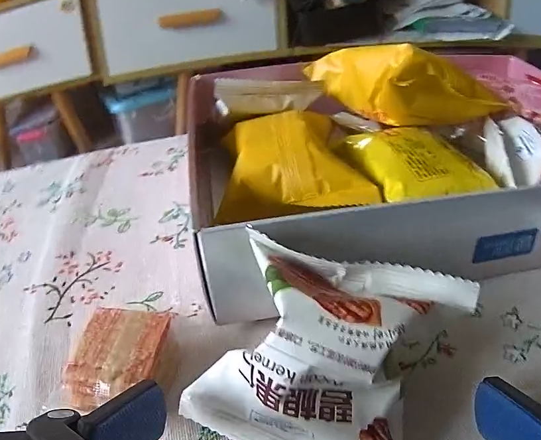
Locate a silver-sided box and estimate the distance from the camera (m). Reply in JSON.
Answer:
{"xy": [390, 248], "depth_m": 0.187}

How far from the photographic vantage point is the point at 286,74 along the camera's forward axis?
343 mm

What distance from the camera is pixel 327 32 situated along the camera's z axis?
1.008 m

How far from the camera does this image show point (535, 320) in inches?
7.12

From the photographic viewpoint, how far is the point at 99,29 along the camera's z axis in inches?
36.71

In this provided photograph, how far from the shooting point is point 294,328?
133mm

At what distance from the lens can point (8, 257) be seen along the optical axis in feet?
0.869

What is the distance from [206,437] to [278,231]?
0.077m

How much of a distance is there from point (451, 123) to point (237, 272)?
152mm

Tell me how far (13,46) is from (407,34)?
2.807 feet

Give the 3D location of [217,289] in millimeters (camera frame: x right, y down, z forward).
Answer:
(-20, 26, 189)

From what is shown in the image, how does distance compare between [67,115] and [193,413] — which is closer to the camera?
[193,413]

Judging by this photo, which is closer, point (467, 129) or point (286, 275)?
point (286, 275)

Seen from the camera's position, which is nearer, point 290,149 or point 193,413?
point 193,413

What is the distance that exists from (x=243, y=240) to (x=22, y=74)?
0.988 m

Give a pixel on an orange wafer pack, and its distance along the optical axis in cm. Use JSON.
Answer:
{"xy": [118, 354], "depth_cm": 17.0}

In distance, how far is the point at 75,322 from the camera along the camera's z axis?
216 millimetres

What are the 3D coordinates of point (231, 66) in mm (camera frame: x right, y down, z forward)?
(-92, -341, 1066)

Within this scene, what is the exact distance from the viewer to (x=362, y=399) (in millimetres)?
136
